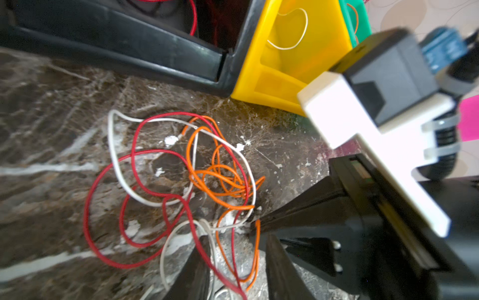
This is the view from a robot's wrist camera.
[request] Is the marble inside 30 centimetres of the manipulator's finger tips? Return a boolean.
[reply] True
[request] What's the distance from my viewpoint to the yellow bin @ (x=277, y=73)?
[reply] About 14.0 centimetres
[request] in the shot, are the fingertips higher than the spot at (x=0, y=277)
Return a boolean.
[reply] True
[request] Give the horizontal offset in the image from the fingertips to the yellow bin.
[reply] Right 3.3 centimetres
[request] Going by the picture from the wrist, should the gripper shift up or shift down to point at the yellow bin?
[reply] Up
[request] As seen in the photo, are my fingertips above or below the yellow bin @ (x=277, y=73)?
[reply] Below
